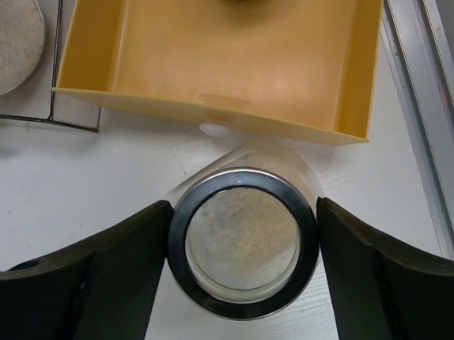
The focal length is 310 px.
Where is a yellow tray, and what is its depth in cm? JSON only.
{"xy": [278, 63], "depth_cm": 24.0}
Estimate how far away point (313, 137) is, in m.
0.209
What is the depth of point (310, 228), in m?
0.131
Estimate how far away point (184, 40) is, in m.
0.237
